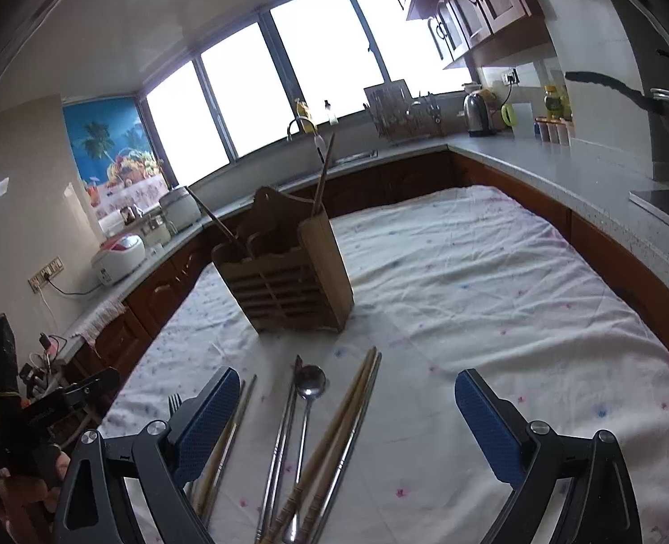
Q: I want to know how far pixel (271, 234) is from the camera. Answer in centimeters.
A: 33.7 cm or so.
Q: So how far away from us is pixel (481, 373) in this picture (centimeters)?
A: Roughly 20.5 cm.
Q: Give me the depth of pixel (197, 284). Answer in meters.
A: 0.700 m from the camera.
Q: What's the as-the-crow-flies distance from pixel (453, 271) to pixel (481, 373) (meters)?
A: About 0.170 m apart.
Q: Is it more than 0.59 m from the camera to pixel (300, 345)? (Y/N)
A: N
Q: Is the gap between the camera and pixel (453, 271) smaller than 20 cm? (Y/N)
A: N
